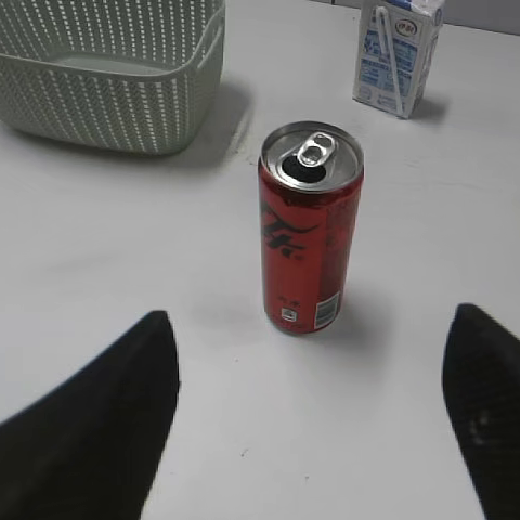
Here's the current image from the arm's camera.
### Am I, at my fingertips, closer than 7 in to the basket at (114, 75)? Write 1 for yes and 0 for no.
0

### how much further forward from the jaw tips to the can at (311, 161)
Around 155 mm forward.

